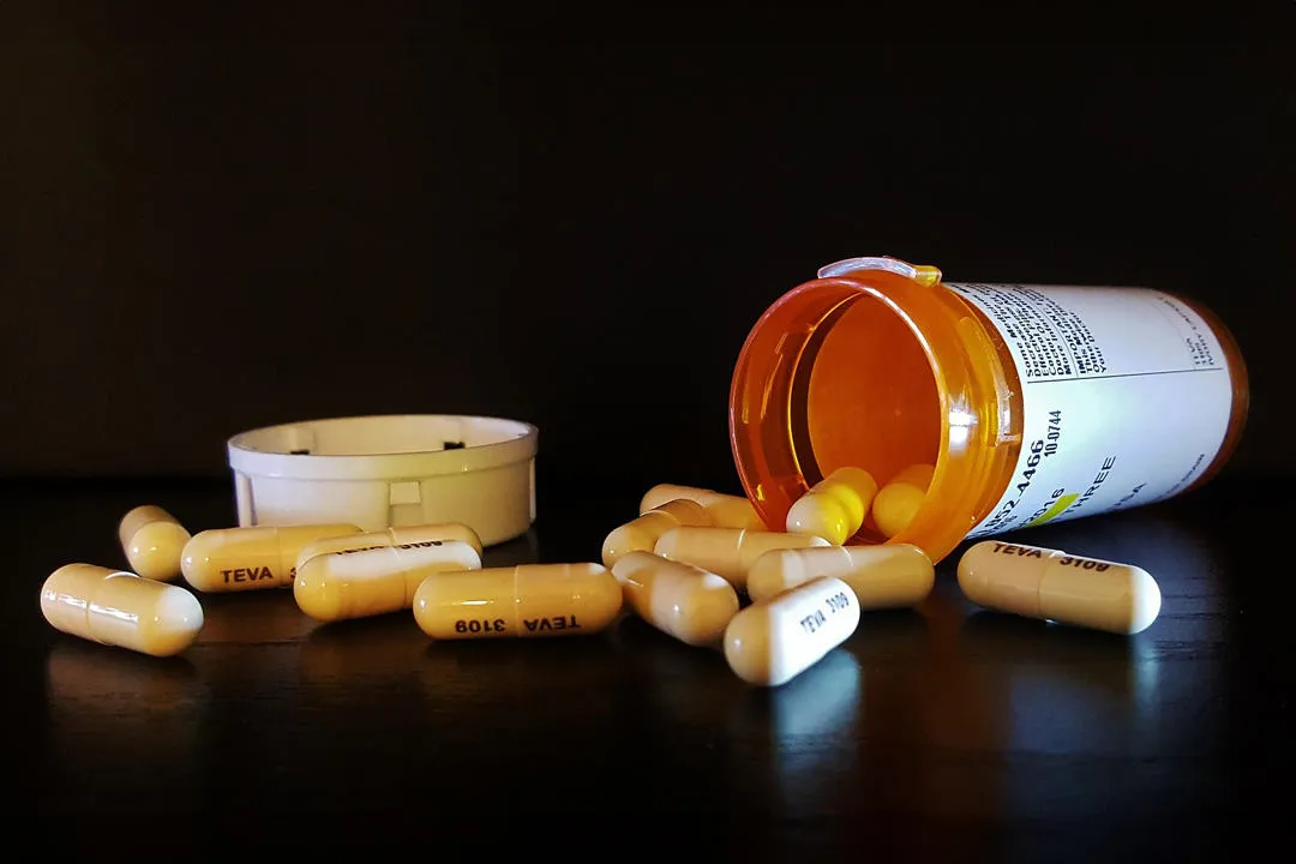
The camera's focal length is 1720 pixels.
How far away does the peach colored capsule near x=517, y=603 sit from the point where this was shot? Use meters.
The range from the camera to the peach colored capsule near x=517, y=603 is 0.174 m.
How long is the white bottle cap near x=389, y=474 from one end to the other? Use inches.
From one end to the other, the white bottle cap near x=389, y=474 is roughly 1.5 in.
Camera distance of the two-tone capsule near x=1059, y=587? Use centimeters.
In camera coordinates, the two-tone capsule near x=1059, y=587 has a depth of 17.6 cm.
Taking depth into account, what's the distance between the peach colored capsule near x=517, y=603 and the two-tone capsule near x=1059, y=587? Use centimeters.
The estimated distance from the two-tone capsule near x=1059, y=587 to the peach colored capsule near x=517, y=603 is 5.5 cm.
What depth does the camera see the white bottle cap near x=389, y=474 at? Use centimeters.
The white bottle cap near x=389, y=474 lies at roughly 21.1 cm from the camera.
